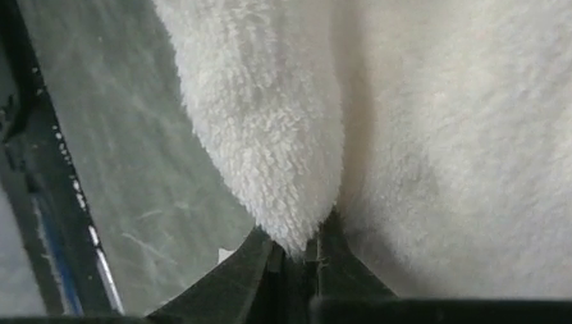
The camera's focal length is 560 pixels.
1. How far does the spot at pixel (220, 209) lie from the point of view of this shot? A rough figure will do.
The estimated depth of the spot at pixel (220, 209) from the camera is 221 mm.
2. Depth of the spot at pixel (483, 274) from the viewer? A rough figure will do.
From the lens, the spot at pixel (483, 274) is about 124 mm away.
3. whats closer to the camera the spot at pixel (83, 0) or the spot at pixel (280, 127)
The nearer to the camera, of the spot at pixel (83, 0) and the spot at pixel (280, 127), is the spot at pixel (280, 127).
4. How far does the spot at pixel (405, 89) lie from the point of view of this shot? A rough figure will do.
The camera is separated from the spot at pixel (405, 89) by 128 mm.
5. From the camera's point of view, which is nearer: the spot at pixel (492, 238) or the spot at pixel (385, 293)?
The spot at pixel (492, 238) and the spot at pixel (385, 293) differ in depth, and the closer of them is the spot at pixel (385, 293).
